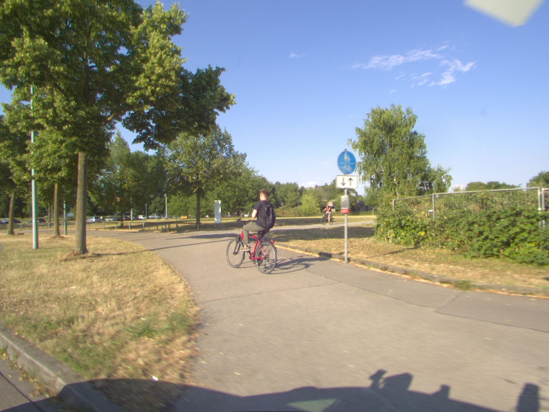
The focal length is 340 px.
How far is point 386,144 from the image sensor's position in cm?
3272

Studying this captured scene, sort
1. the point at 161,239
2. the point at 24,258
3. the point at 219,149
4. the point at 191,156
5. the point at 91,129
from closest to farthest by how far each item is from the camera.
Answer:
the point at 91,129 < the point at 24,258 < the point at 161,239 < the point at 191,156 < the point at 219,149

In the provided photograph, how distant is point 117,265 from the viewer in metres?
9.44

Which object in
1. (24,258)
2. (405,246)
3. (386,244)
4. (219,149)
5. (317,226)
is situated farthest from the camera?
(317,226)

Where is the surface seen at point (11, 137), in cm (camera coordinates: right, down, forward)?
(-1381, -343, 1756)

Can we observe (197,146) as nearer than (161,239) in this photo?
No

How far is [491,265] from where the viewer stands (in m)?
8.55

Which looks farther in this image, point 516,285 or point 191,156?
point 191,156

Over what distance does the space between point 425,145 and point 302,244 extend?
1007 inches

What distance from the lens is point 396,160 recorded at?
3328 cm

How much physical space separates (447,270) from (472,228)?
11.5 ft

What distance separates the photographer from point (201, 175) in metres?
22.1

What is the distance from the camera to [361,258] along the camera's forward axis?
962cm

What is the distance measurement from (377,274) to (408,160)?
27.8 m

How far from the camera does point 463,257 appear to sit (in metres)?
9.62

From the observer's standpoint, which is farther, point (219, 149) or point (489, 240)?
point (219, 149)

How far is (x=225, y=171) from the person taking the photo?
23.2 m

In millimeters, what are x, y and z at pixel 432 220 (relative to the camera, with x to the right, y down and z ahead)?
(5300, 477, 11399)

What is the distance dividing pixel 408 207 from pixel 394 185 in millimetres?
18736

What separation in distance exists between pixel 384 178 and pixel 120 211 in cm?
2569

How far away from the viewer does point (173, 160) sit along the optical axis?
2400 centimetres

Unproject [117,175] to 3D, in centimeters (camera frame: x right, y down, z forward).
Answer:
(-1402, -259, 3000)

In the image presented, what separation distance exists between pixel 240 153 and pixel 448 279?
2044 cm
